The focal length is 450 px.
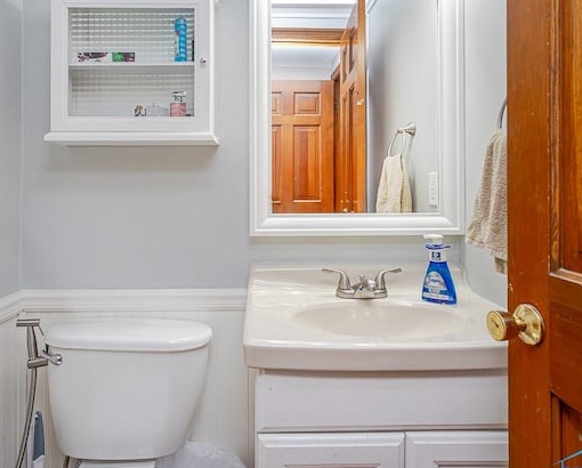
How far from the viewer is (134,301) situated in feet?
4.76

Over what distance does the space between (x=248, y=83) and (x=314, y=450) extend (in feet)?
3.38

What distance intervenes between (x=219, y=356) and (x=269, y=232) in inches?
16.6

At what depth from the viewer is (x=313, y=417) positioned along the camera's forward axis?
3.10 feet

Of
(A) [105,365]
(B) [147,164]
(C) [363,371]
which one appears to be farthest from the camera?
(B) [147,164]

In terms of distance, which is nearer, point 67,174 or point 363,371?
point 363,371

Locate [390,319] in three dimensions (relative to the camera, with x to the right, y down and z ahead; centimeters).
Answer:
(28, 24, 127)

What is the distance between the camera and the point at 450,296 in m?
1.24

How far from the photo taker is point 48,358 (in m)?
1.23

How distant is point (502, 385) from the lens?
94 centimetres

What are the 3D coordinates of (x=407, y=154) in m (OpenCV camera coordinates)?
(0.37, -0.25, 1.40)

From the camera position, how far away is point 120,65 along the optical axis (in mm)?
1324

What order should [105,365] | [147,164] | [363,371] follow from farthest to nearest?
[147,164], [105,365], [363,371]

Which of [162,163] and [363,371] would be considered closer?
[363,371]

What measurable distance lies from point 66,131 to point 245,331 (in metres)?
0.80

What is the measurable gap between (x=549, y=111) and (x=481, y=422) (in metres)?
0.66

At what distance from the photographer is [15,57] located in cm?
138

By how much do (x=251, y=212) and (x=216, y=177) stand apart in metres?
0.16

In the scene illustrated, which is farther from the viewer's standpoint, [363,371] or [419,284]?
[419,284]

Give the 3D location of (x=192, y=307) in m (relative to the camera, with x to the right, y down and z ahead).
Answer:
(-0.31, 0.23, 1.45)

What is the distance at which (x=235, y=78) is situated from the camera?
1.41 m

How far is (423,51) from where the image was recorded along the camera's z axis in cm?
139

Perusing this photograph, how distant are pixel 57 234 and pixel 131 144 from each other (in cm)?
37
